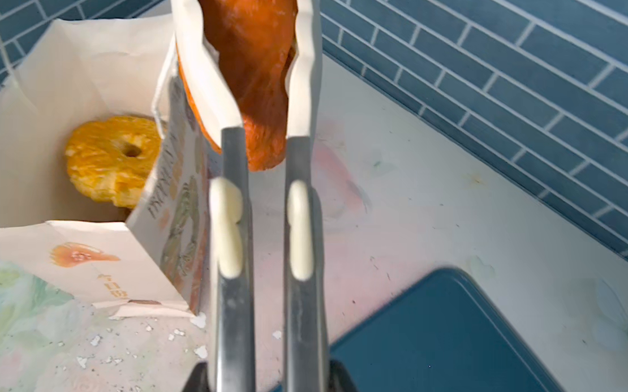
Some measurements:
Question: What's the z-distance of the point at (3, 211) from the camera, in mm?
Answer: 271 mm.

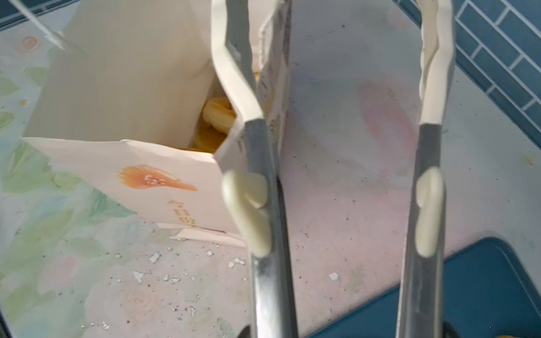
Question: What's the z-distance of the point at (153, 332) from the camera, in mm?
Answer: 438 mm.

